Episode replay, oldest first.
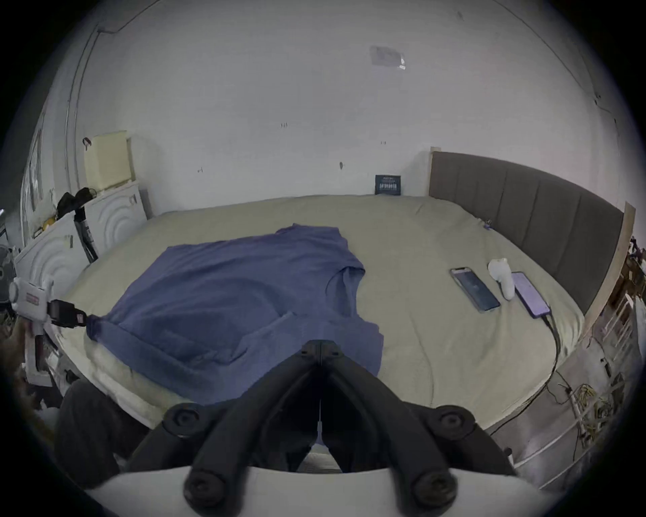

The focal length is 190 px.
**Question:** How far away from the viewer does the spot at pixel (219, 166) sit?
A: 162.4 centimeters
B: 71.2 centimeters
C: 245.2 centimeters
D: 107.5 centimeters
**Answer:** D

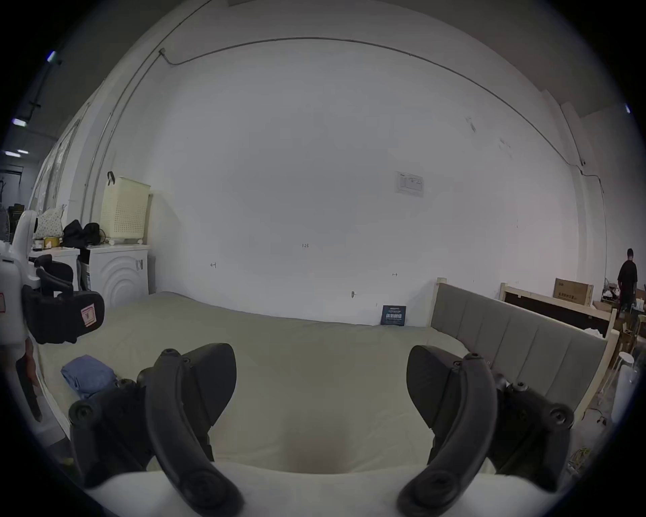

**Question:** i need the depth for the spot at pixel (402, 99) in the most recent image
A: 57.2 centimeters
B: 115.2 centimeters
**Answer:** B

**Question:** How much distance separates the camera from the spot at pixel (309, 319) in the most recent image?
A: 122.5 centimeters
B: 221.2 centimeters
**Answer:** A

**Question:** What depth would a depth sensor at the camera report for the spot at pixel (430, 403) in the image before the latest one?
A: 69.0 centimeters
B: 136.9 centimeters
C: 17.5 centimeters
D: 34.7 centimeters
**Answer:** C

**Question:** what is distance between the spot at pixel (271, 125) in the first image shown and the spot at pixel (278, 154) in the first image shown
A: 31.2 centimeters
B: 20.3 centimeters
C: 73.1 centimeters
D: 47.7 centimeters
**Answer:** B

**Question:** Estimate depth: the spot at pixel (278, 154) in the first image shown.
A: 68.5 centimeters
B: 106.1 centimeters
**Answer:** B

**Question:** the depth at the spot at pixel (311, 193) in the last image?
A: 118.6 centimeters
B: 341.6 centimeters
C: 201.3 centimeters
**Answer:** A

